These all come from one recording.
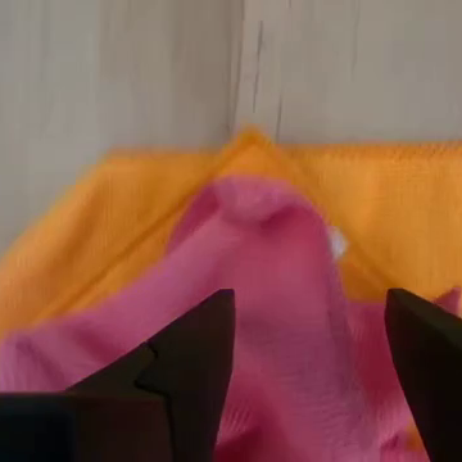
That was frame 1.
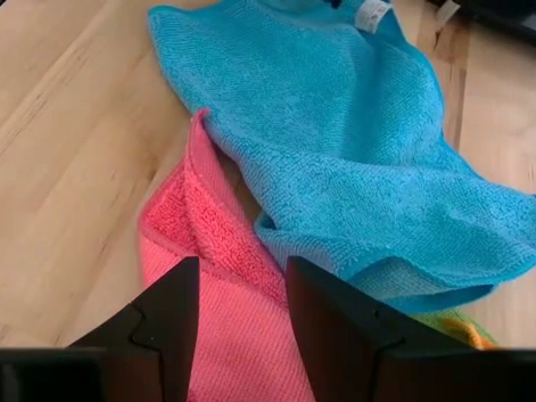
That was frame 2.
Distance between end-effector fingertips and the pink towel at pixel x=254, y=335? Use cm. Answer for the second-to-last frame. 1.9 cm.
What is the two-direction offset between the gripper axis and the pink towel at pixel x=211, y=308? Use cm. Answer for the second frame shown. Left: 1.2 cm, down: 5.2 cm.
